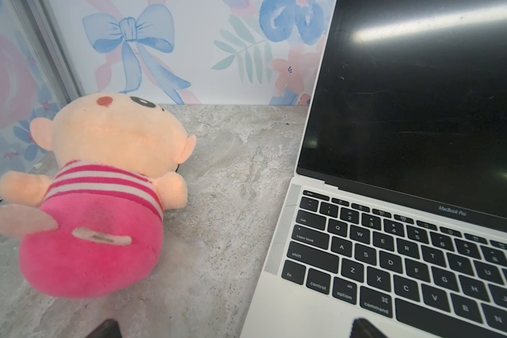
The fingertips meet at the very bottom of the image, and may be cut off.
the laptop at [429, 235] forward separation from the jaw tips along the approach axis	4 inches
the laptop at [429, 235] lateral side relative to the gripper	Right
